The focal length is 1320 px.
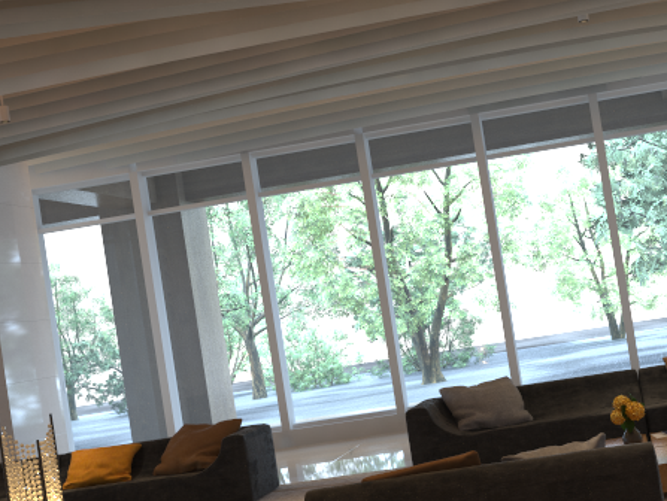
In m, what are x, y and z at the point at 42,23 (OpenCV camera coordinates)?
(-1.86, -1.47, 8.82)

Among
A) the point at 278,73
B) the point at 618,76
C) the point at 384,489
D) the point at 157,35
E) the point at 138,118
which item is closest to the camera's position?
the point at 384,489

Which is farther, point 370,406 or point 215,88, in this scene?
point 370,406

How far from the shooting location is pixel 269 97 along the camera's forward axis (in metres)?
12.3

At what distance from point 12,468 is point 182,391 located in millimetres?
10111

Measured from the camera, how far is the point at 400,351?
1558cm

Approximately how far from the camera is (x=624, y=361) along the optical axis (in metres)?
15.0

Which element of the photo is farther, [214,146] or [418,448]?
[214,146]

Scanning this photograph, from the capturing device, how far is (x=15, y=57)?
10250 mm

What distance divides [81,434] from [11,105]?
18.1 feet

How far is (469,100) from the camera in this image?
14633mm

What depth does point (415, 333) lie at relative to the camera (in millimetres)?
15556

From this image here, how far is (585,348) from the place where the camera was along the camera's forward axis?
595 inches

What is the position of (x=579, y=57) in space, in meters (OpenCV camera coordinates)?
(2.63, -2.07, 13.96)

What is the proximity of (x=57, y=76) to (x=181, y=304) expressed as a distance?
6045mm

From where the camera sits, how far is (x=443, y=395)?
11.1 metres

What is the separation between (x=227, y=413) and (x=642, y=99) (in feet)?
20.2

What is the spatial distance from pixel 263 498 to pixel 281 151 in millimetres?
5813

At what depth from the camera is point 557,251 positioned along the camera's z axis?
15224 millimetres

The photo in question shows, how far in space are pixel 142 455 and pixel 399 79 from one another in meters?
4.19

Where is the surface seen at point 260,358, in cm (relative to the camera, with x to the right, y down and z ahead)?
(-86, 129, 1594)

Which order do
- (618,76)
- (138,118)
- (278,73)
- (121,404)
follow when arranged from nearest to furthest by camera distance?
(278,73) → (138,118) → (618,76) → (121,404)

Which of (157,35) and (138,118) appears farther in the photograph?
(138,118)
